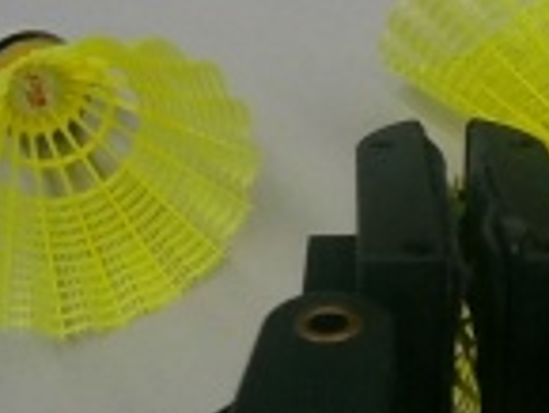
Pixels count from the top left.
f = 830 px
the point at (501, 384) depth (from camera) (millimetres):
81
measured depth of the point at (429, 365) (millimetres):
80
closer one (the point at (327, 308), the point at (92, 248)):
point at (327, 308)
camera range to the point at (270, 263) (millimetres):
193
